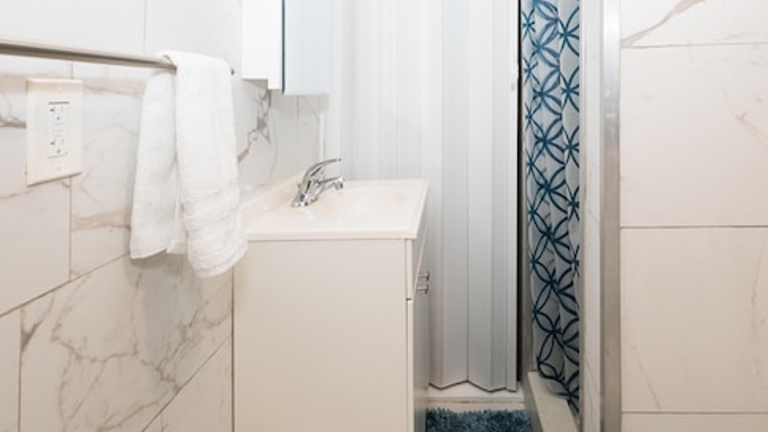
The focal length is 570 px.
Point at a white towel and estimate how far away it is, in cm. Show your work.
Position in the image: (189, 167)
Endpoints: (188, 53), (200, 277)
Apparent size = √((200 - 188)² + (277 - 53)²) = 224 px
Actual size ≈ 31.0 cm
Distance = focal length · actual size / apparent size = 570 · 31.0 / 224 = 78.9 cm
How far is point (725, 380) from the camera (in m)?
0.94
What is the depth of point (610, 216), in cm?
93.6
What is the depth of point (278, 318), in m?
1.10
